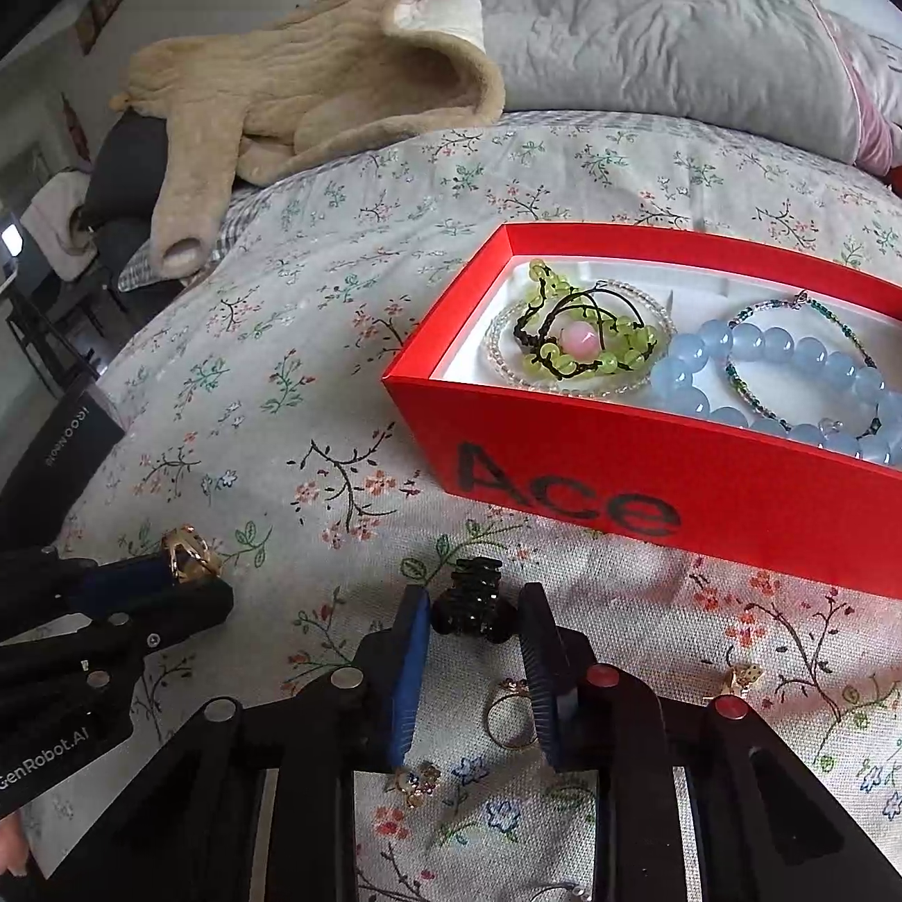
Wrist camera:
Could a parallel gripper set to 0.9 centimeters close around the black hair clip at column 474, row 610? nope
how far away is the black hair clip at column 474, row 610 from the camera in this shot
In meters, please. 0.112 meters
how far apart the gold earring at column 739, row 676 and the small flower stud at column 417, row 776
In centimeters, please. 9.0 centimeters
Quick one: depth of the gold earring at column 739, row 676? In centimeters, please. 8.9 centimeters
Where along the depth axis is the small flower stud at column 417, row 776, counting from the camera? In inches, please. 3.8 inches
